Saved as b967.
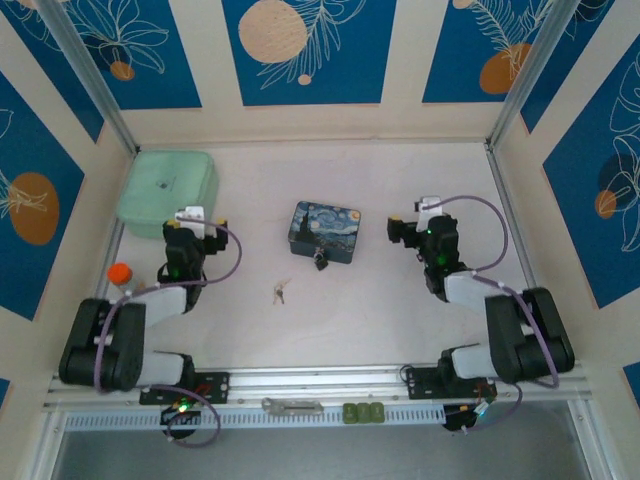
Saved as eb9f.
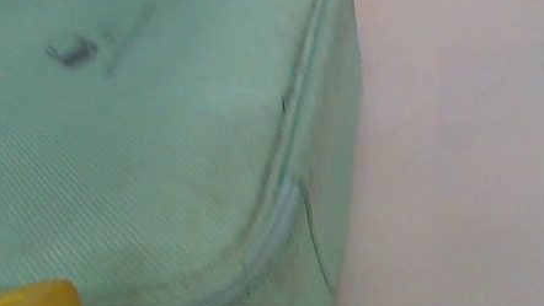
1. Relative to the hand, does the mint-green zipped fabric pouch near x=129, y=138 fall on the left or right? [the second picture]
With respect to the fingers, the mint-green zipped fabric pouch near x=129, y=138 is located on the left.
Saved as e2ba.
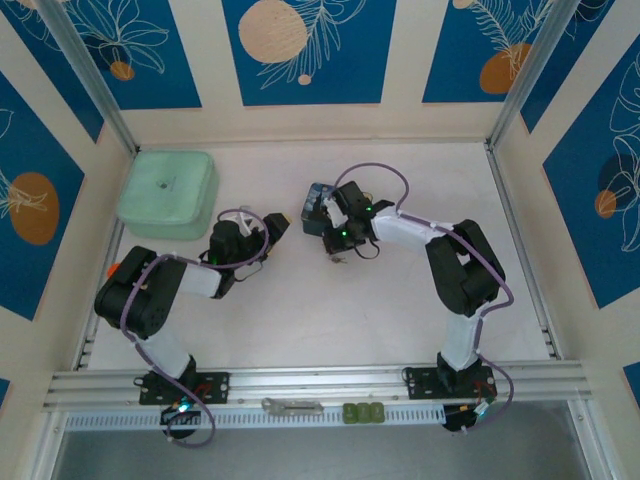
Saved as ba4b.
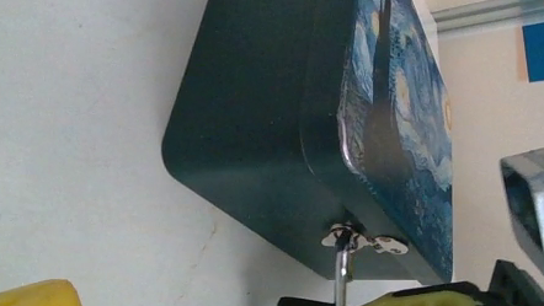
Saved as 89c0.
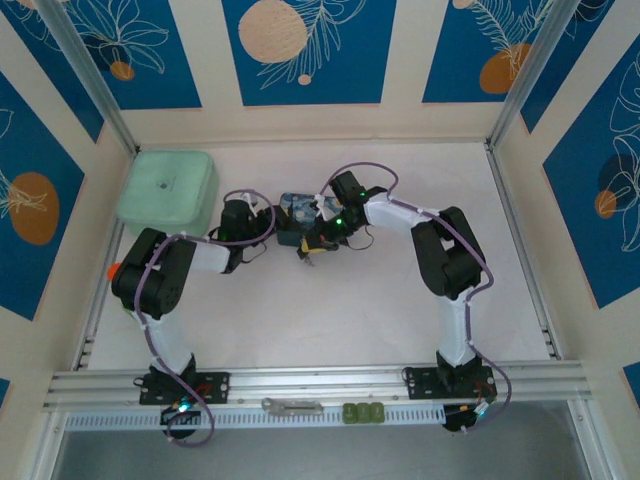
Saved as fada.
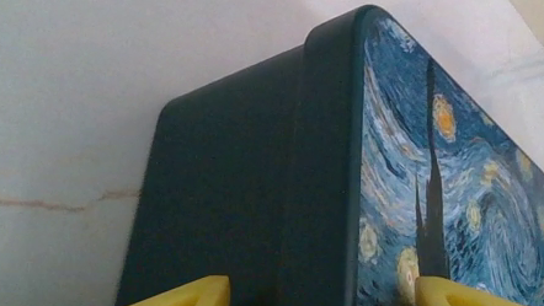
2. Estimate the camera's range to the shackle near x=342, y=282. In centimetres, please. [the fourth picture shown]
The camera is separated from the shackle near x=342, y=282 by 20.2cm.
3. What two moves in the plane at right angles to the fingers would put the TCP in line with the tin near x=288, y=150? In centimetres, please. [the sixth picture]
The in-plane displacement between the gripper axis and the tin near x=288, y=150 amounts to 0.7cm left and 2.2cm up.
